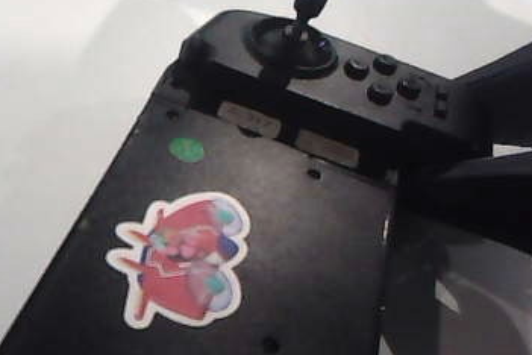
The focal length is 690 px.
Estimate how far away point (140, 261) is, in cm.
16.4
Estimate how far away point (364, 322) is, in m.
0.169
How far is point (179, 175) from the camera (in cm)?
18.8
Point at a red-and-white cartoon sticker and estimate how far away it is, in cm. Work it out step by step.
Position in the image: (184, 260)
Edge pixels: (106, 262), (244, 258)
Apparent span = √((244 − 106)² + (262 − 258)²) = 138 px
True span ≈ 3.5 cm
Depth = focal length × true span / apparent span = 690 × 3.5 / 138 = 17.5 cm
